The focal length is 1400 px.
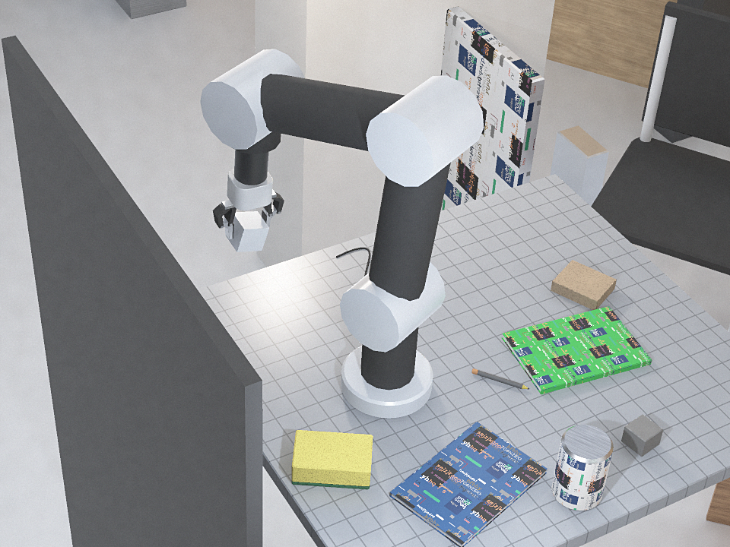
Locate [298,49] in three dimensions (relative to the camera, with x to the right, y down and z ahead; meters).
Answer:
(-0.155, -0.522, 3.257)

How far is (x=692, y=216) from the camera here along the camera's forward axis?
338.0 centimetres

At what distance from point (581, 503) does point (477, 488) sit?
15.1 centimetres

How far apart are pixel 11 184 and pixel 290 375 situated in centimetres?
215.1

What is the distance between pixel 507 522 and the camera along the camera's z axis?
2.003m

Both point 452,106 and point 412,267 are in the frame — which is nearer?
point 452,106

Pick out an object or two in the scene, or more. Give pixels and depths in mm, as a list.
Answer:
- sponge (331, 460): 2025 mm
- cube (249, 232): 2189 mm

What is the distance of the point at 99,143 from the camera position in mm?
4285

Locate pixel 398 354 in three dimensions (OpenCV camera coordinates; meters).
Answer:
(0.050, 0.121, 2.101)

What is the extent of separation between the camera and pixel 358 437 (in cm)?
206.2

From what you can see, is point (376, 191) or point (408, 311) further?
point (376, 191)

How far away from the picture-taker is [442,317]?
233.2 centimetres

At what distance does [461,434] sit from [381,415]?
0.415ft

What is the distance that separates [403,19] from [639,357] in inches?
52.54

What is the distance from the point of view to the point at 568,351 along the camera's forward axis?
2266 millimetres

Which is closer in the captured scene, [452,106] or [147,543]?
[452,106]

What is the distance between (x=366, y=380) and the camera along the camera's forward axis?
7.075 feet

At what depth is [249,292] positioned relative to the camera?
2.356 m
